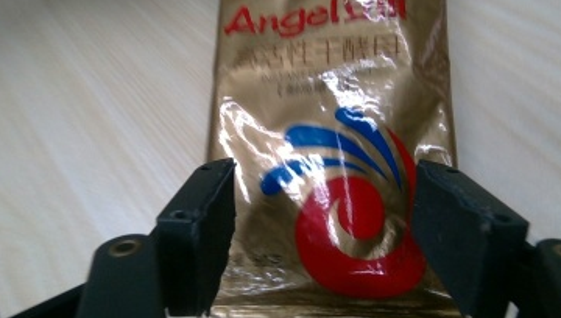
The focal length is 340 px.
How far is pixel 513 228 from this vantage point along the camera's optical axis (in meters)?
0.059

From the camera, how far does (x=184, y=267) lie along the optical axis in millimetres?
67

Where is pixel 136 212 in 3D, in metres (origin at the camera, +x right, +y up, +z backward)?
(-0.060, -0.022, -0.143)

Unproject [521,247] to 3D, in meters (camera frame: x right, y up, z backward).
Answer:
(0.044, -0.016, -0.060)

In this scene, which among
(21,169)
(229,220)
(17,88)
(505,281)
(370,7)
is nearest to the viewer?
(505,281)

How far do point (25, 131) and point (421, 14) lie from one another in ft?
0.623

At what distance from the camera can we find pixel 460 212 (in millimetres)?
67

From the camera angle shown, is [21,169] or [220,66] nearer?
[220,66]

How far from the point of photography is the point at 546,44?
0.439 feet

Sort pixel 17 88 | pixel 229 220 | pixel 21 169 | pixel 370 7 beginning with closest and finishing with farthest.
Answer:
pixel 229 220, pixel 370 7, pixel 21 169, pixel 17 88

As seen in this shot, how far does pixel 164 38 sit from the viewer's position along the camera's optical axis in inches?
6.93

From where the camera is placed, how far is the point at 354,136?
110 millimetres

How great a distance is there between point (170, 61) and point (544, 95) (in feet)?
0.538

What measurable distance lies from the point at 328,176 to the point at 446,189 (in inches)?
1.63

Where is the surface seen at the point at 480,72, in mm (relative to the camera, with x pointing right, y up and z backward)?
(82, 35, -135)

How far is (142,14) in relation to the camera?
186 mm

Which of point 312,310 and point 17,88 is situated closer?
point 312,310

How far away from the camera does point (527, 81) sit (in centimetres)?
13.0

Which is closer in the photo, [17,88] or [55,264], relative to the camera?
[55,264]

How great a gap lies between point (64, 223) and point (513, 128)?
0.187 m

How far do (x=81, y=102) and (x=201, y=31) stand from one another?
70 mm

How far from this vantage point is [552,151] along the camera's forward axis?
0.119 metres

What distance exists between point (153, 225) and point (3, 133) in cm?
10.3
